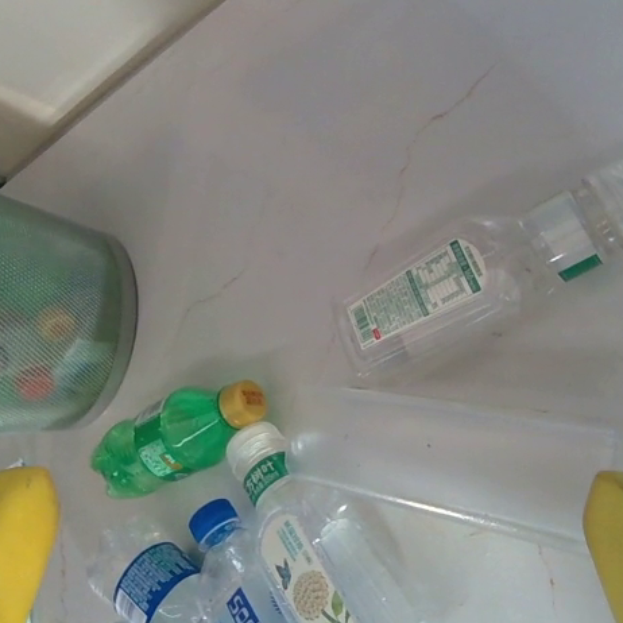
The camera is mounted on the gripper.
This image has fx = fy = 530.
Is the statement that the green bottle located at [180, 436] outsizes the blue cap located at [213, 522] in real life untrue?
no
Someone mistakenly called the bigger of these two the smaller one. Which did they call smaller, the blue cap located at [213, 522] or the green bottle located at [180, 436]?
the green bottle
